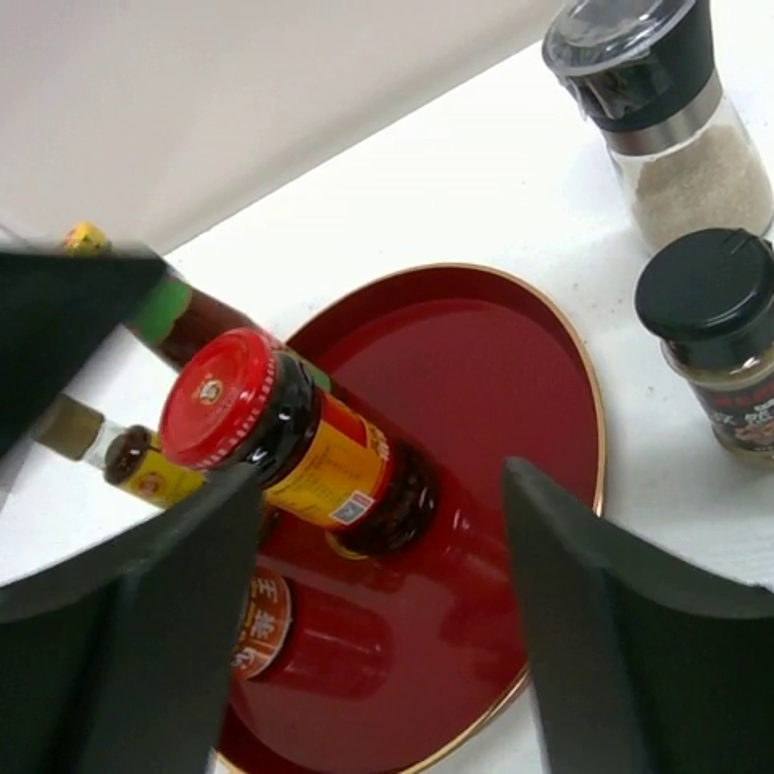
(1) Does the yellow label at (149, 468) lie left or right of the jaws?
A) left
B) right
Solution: A)
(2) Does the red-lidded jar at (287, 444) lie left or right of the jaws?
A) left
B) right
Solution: A)
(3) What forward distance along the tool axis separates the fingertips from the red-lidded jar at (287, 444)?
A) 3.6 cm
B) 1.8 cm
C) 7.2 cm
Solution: C)
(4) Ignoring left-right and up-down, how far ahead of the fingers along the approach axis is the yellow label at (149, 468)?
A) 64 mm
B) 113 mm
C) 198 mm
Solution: B)
